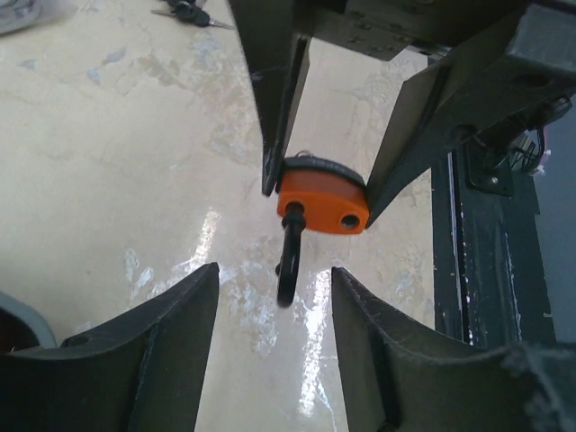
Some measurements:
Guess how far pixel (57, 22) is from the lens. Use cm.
About 44.3 cm
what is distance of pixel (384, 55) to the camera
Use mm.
About 155 mm
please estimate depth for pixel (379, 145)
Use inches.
About 19.0 in
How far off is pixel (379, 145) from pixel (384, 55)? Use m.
About 0.338 m
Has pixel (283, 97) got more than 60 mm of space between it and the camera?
Yep
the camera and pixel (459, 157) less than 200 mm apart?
Nope
